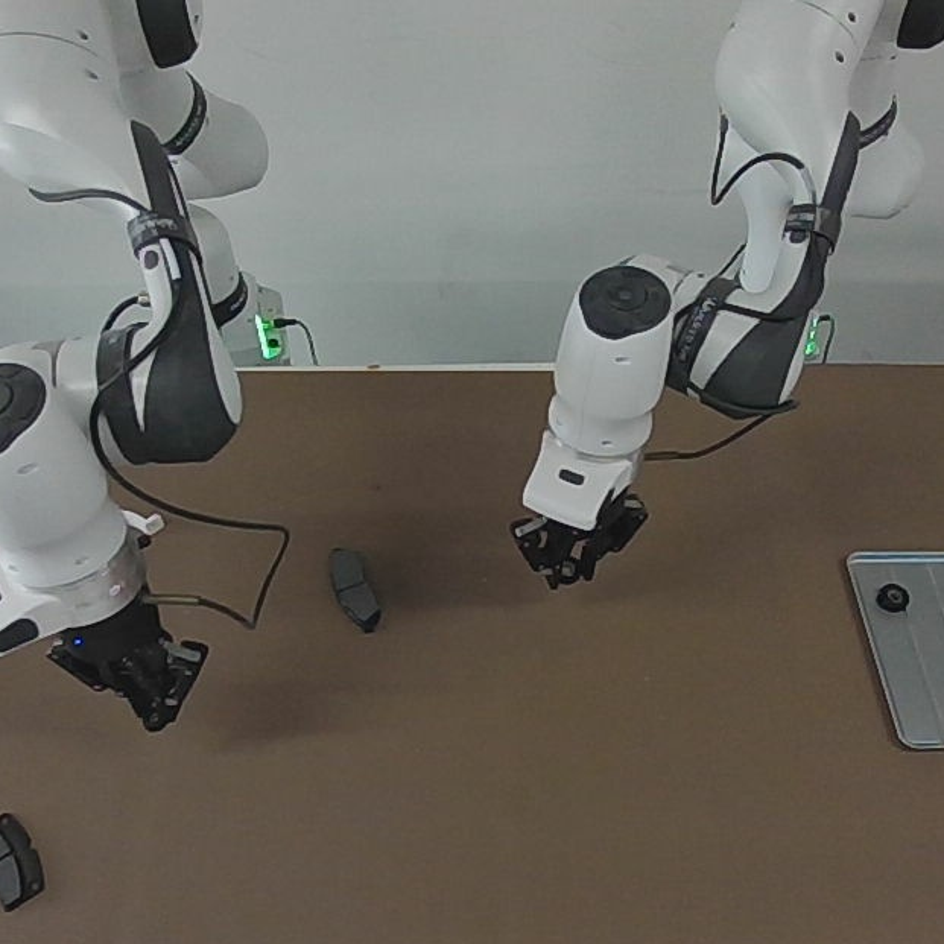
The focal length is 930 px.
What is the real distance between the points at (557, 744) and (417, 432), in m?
0.450
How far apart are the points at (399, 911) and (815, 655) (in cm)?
50.4
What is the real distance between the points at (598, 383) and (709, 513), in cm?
44.0
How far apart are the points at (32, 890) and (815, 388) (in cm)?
105.7
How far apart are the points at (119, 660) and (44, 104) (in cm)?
41.2
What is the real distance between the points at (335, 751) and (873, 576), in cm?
62.2
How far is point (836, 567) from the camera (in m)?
1.062
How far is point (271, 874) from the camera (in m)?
0.856
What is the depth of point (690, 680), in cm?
98.3
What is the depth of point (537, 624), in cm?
101.8
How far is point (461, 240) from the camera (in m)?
1.827
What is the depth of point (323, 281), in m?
1.884
